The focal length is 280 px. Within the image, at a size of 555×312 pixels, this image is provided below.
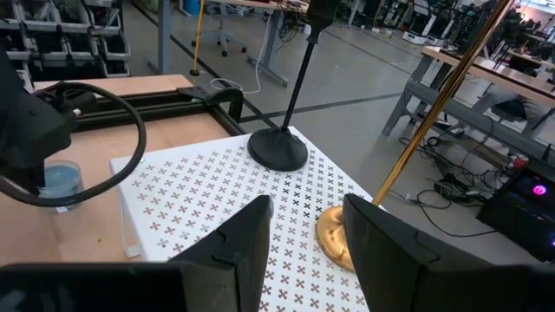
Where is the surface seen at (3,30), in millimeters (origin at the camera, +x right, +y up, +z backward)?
(-1450, 674, -1471)

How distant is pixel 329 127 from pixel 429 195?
0.963 metres

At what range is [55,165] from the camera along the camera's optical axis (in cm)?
34.9

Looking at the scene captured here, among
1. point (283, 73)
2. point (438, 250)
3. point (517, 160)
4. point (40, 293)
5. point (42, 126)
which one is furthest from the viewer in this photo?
point (283, 73)

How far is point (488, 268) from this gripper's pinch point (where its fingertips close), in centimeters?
7.1

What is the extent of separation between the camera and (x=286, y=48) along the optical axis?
408.3 centimetres

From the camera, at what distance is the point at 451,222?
73.46 inches

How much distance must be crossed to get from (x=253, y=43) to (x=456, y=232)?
3.154 m

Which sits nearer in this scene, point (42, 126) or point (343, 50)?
point (42, 126)

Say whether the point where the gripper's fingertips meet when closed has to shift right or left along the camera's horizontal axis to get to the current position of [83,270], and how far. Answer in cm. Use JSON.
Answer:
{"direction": "left", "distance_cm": 3.5}

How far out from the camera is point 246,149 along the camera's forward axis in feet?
1.011

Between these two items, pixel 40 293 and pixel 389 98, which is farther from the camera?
pixel 389 98

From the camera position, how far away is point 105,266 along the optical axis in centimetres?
3.5

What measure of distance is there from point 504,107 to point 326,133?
5.424 ft

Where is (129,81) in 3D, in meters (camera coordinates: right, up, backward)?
(-0.335, 0.174, -0.623)

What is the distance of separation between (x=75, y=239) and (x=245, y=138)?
0.750ft

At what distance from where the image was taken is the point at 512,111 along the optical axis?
2437 mm

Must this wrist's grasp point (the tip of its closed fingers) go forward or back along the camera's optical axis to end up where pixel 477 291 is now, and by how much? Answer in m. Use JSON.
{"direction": "back", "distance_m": 0.066}

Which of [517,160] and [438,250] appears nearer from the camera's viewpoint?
[438,250]

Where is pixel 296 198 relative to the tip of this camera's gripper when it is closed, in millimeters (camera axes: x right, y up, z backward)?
(6, -19, -159)

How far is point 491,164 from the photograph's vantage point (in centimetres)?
220.0

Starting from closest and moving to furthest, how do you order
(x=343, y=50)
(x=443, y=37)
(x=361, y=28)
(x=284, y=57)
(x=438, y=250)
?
(x=438, y=250), (x=284, y=57), (x=343, y=50), (x=443, y=37), (x=361, y=28)

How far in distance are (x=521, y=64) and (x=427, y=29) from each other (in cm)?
431.5

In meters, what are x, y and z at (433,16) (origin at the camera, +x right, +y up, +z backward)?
(3.216, 2.960, -5.796)

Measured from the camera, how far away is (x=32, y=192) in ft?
1.017

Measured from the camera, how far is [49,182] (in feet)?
1.078

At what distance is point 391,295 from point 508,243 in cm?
237.8
